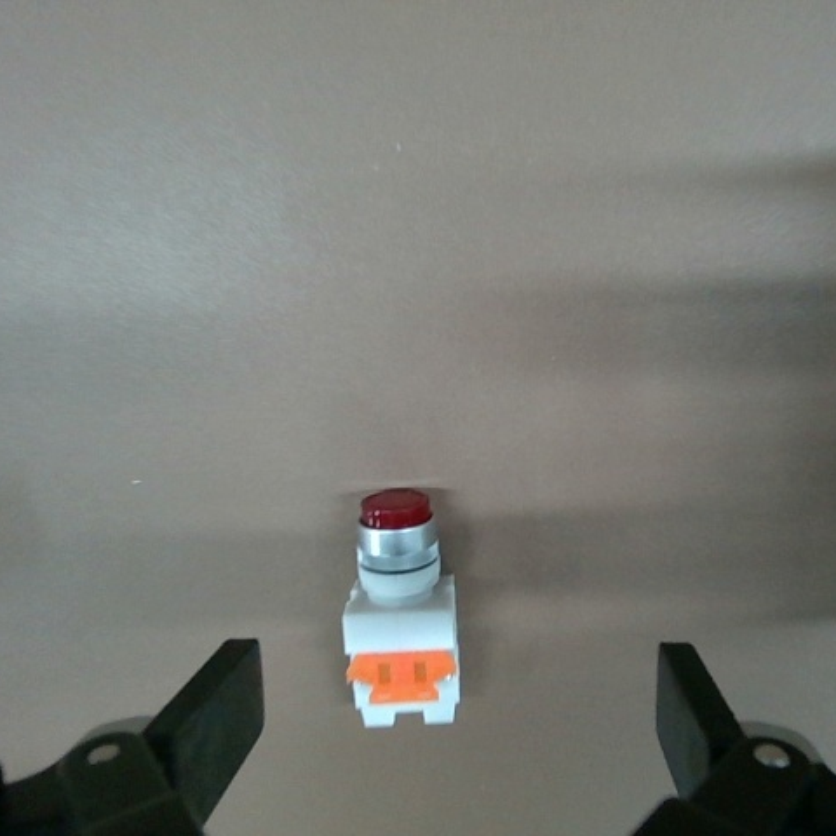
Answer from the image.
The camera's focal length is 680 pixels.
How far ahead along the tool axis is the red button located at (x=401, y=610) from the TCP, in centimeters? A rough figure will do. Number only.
6
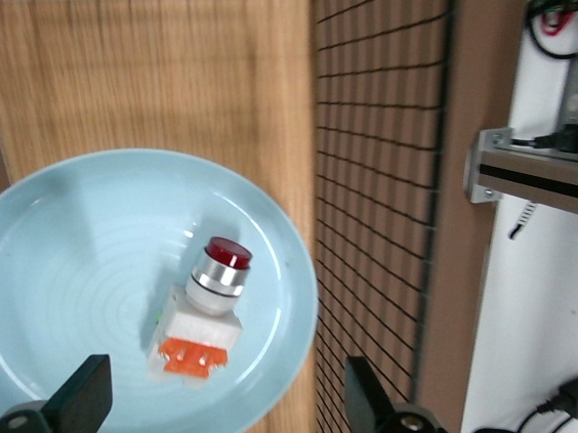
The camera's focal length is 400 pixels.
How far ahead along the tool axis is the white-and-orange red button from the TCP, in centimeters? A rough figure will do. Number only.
4
